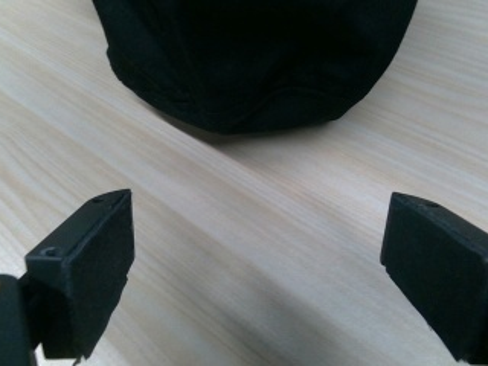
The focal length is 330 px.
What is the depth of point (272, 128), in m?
0.167
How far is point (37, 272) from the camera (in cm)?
6.3
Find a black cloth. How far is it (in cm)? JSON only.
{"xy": [244, 64], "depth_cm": 13.6}
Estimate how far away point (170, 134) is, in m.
0.184
